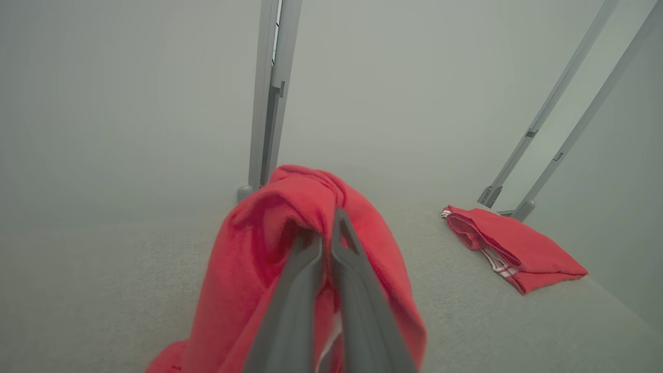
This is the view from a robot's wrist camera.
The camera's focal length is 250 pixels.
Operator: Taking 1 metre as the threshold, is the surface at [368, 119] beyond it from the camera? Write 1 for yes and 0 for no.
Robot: 0
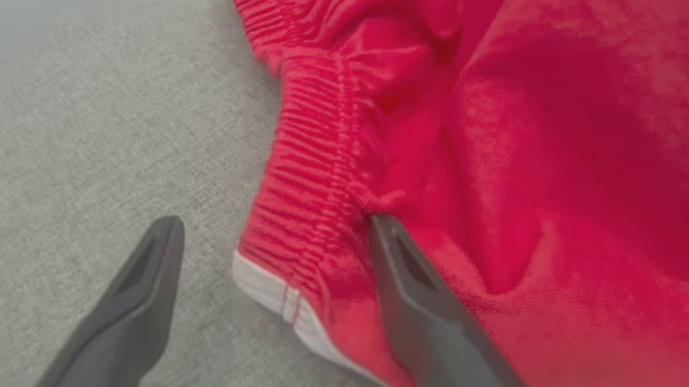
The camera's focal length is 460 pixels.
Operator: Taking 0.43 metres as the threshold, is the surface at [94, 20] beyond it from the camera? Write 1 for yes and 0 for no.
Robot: 0
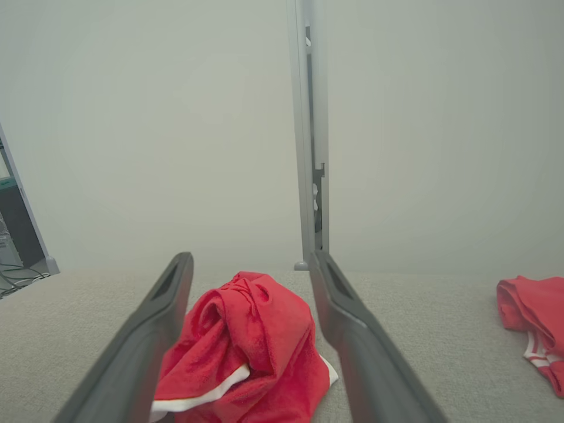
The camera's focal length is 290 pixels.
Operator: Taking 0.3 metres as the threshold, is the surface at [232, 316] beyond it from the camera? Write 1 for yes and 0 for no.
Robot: 0
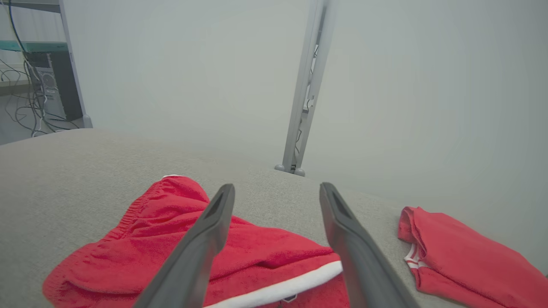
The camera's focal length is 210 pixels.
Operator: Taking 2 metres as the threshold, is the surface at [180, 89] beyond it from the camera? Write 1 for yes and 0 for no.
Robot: 0
